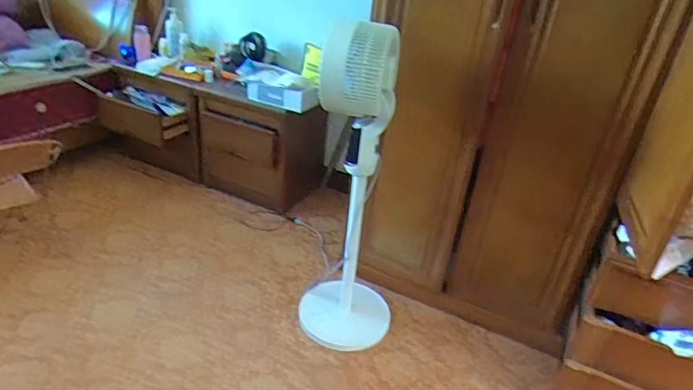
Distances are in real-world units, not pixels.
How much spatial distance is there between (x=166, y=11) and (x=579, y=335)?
2.25 m

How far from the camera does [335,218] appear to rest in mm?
2231

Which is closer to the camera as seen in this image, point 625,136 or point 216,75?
point 625,136

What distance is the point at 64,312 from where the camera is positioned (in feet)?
5.06

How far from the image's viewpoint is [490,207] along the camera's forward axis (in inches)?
59.78

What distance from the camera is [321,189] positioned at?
2.29 metres

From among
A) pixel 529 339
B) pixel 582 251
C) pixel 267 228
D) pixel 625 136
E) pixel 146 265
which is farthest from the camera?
pixel 267 228

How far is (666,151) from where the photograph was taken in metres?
1.05

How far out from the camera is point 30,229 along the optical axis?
1877 millimetres

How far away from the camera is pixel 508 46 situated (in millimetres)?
1417

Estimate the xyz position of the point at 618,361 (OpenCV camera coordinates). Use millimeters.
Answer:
(696, 427, 1195)

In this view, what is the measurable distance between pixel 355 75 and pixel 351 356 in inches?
35.26

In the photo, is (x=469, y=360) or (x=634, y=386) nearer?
(x=634, y=386)

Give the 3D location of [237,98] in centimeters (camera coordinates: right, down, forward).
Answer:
(-47.0, -41.6, 202.3)

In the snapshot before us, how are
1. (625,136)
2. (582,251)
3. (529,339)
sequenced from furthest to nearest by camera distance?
1. (529,339)
2. (582,251)
3. (625,136)

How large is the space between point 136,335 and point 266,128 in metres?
0.92

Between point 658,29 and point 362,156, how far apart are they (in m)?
0.77

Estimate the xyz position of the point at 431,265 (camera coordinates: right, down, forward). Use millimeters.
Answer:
(313, 258, 1720)

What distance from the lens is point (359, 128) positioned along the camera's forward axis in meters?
1.28

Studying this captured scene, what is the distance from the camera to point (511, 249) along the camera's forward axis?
1.61 m

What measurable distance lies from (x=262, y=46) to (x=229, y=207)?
2.504 feet

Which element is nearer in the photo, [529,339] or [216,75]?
[529,339]

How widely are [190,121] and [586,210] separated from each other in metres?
1.70
